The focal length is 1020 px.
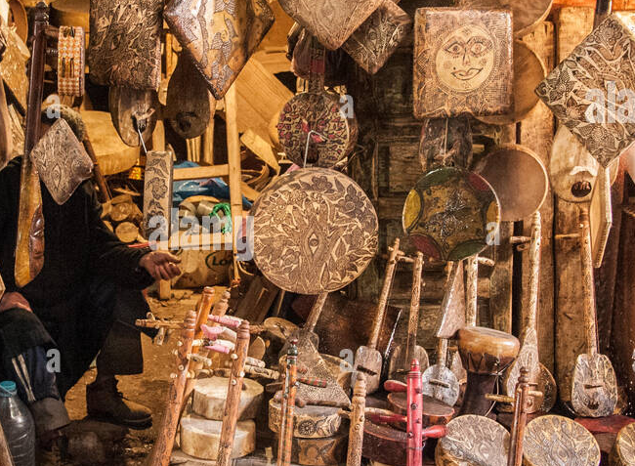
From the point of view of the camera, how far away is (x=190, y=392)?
3.98 metres

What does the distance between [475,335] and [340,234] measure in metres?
0.64

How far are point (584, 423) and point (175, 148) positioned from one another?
434 centimetres

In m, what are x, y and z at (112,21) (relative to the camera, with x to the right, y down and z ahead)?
(-0.83, -0.86, 4.12)

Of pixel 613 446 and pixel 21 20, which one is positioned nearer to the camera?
pixel 613 446

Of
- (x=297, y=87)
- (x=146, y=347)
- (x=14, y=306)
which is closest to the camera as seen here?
(x=14, y=306)

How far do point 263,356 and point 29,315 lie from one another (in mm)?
1133

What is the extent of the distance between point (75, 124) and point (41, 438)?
147cm

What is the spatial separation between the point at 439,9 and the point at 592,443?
5.61 feet

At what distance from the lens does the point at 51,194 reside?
14.8ft

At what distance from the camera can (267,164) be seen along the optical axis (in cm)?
844

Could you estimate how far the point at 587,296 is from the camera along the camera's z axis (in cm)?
433

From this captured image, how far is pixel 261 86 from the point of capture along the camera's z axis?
8.30 meters

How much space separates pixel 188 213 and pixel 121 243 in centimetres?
165

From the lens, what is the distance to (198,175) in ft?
22.6

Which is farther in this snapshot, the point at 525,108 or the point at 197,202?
the point at 197,202

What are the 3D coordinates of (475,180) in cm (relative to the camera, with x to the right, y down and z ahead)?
(61, -20, 413)

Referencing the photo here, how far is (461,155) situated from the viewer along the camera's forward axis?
4.19 m

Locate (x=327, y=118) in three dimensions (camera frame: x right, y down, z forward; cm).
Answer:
(4, -46, 418)

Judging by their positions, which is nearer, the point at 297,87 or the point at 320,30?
the point at 320,30

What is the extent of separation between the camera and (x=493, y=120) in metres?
4.27

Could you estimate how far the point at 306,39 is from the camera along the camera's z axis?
14.5ft

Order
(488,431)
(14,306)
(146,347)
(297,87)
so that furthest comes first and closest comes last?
(297,87) → (146,347) → (14,306) → (488,431)
